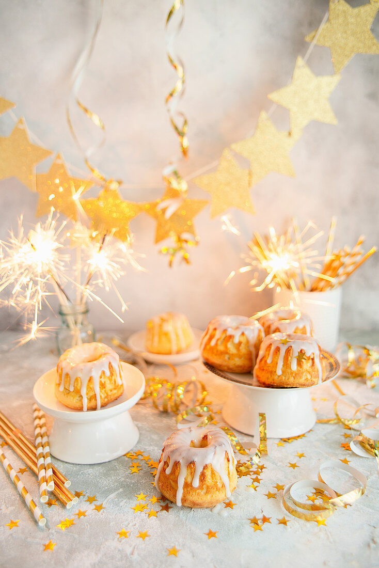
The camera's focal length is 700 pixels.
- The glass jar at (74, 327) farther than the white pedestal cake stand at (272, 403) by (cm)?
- around 16.4 cm
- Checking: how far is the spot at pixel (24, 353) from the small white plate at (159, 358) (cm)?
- around 21.9 cm
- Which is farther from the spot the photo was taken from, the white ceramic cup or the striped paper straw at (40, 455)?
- the white ceramic cup
